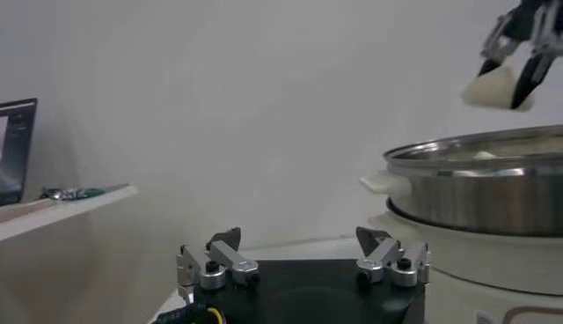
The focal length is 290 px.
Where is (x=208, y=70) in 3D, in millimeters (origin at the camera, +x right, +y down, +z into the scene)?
(-179, -223, 686)

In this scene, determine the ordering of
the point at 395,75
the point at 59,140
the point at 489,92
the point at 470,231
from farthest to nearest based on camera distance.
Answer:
the point at 59,140 → the point at 395,75 → the point at 489,92 → the point at 470,231

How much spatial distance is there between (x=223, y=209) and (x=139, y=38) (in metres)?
0.46

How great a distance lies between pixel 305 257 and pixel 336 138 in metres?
0.28

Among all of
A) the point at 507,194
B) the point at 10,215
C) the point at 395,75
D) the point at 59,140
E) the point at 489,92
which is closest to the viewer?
the point at 507,194

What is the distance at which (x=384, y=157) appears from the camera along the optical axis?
399mm

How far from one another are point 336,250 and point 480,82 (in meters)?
0.43

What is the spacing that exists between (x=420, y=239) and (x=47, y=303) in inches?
39.54

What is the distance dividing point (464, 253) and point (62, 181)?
90.3 centimetres

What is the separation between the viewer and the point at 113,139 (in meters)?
0.73

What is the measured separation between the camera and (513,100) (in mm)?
357

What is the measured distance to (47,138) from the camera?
0.75 m

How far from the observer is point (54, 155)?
2.466 feet

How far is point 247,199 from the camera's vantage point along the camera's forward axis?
72.3cm

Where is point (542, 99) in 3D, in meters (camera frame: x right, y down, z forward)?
(0.564, -0.143, 0.625)

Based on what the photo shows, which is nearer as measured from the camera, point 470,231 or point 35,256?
point 470,231

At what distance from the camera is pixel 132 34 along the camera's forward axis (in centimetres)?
69.1

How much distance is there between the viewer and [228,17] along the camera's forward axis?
0.67 metres

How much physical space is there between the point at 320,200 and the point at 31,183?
0.77 m

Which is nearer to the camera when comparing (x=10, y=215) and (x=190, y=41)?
(x=10, y=215)

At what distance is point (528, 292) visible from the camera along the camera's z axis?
0.883 ft

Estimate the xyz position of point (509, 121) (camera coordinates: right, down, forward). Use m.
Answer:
(0.504, -0.097, 0.639)

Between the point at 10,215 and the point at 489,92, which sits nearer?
the point at 489,92
